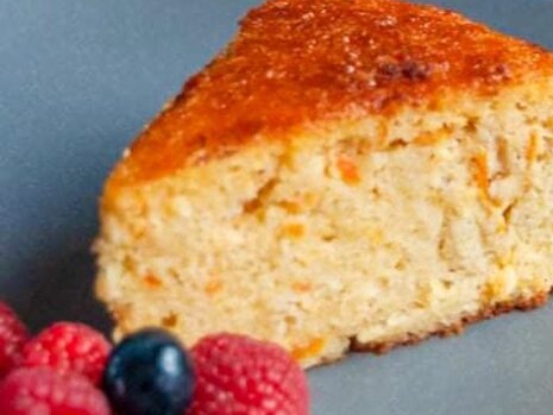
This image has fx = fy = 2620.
Which is nearer in depth, pixel [11, 30] or pixel [427, 158]? Return JSON.
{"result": "pixel [427, 158]"}
From this vantage point, how far off is the slice of cake @ [357, 182], in centimeters? Return JSON.
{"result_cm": 51.9}
Based on this photo, what's the distance between the slice of cake @ [357, 182] and the raspberry @ [68, 351], in centimeters? Return JSON.
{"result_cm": 7.2}
How far off is pixel [58, 282] from whoever took this picture, in centimeters? Return JSON.
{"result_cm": 52.8}
